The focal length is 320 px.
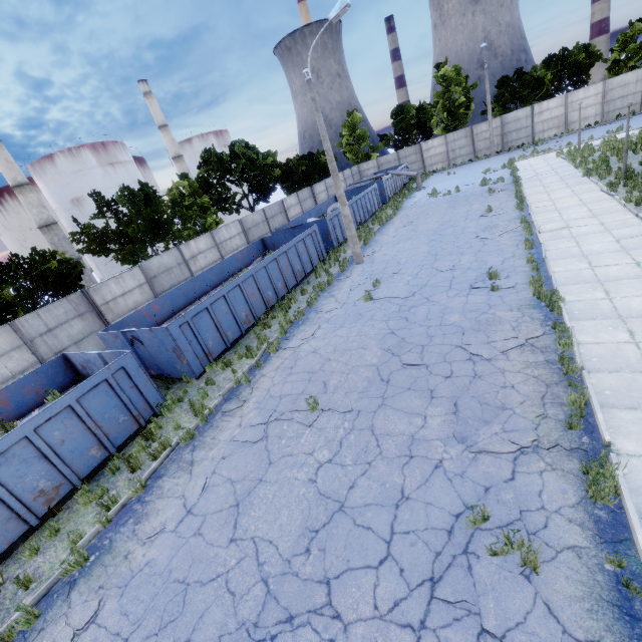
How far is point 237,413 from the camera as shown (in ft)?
29.5

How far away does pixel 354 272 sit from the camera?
16.4m

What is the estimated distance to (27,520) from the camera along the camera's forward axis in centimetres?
719

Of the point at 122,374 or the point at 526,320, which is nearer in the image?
the point at 526,320

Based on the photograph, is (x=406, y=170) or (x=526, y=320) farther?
(x=406, y=170)

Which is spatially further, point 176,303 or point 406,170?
point 406,170

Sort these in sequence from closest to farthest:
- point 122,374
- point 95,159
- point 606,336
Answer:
point 606,336 < point 122,374 < point 95,159

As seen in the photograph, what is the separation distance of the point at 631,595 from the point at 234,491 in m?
6.10

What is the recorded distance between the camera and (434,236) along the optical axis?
17469mm

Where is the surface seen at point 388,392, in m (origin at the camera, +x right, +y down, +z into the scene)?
(1.64, 1.74, 7.78)

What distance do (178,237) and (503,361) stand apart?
2070 cm

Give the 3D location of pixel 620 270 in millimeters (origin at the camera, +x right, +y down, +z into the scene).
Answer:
(8556, -1447, 9172)

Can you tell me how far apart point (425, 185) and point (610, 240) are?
2584 centimetres

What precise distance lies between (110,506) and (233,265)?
1395 cm

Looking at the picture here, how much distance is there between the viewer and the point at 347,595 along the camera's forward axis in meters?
4.46

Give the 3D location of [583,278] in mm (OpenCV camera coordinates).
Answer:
(7693, -1250, 9414)

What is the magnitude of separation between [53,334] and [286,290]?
1014 centimetres

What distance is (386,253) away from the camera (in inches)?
690

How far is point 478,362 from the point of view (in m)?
7.70

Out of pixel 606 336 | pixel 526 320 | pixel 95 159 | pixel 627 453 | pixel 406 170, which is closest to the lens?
pixel 627 453

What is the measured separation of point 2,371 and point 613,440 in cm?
1813

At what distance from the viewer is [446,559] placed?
14.5 feet

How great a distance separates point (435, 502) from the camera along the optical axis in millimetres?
5176
